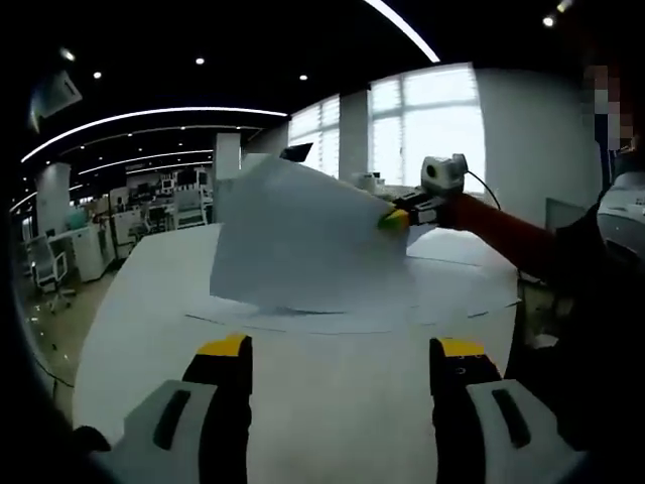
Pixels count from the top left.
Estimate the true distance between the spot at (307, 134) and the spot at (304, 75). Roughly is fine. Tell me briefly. The spot at (304, 75) lies at a distance from the spot at (307, 134) of about 162 cm.
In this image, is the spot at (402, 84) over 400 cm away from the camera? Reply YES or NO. NO.
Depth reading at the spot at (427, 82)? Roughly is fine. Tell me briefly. The spot at (427, 82) appears at a camera distance of 213 cm.
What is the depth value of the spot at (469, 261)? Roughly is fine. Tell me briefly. The range from the camera to the spot at (469, 261) is 46 cm.
